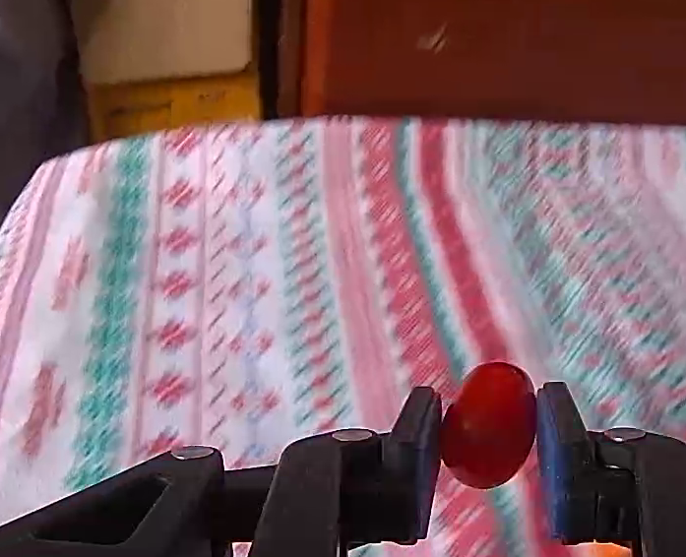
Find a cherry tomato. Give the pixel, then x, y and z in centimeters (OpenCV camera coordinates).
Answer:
(487, 424), at (2.8, 2.9, 14.1)

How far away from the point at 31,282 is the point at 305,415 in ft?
0.46

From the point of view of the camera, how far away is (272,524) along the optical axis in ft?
0.28

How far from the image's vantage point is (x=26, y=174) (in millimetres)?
493

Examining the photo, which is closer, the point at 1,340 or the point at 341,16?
the point at 1,340

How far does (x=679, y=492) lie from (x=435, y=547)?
0.15m

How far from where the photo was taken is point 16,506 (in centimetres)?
22.4

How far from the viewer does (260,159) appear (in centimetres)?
35.8

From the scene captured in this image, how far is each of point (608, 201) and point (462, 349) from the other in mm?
137

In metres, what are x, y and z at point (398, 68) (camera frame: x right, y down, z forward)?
(0.026, -0.107, 0.366)

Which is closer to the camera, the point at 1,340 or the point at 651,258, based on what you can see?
the point at 1,340

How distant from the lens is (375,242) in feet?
1.11

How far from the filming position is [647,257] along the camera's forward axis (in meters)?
0.33

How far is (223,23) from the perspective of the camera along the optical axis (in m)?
0.47

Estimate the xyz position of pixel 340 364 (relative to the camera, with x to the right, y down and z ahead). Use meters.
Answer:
(-0.002, 0.033, 0.283)

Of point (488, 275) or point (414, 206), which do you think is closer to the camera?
point (488, 275)

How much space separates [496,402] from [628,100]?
305 mm

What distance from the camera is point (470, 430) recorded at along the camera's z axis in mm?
141
